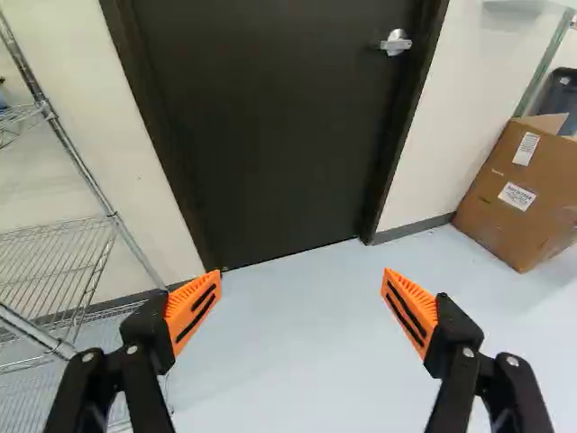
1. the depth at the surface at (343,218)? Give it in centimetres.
123.1 cm.
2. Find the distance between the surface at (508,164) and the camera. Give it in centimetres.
115.3 cm.
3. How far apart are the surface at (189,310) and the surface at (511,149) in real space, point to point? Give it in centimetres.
163.3 cm.
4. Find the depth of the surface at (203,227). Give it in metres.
0.912 m.
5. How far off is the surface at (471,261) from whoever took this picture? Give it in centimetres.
127.8 cm.
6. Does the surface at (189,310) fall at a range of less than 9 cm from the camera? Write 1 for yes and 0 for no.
0
